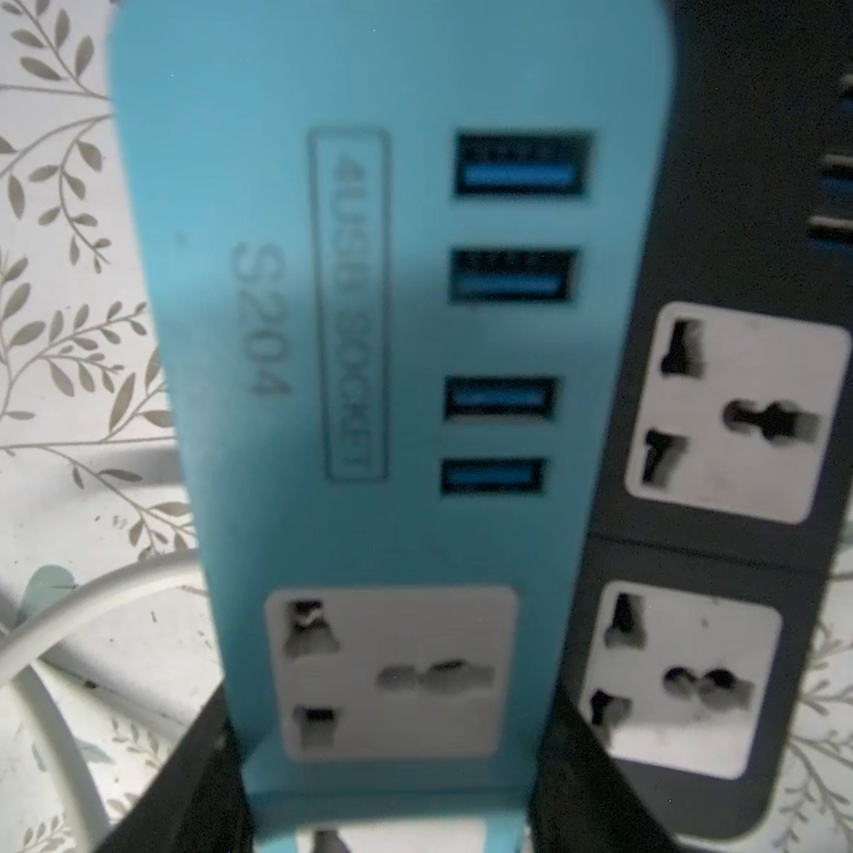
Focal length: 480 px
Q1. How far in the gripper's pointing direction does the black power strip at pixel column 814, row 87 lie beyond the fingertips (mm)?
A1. 24 mm.

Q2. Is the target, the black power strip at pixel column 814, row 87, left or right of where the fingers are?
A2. Right.

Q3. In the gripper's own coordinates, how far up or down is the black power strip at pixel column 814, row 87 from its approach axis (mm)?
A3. 97 mm up.

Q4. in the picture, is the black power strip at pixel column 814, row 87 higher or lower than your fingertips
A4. Higher.

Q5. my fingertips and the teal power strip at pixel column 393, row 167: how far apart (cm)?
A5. 8.8 cm.

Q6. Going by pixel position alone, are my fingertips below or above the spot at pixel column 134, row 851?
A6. Above.

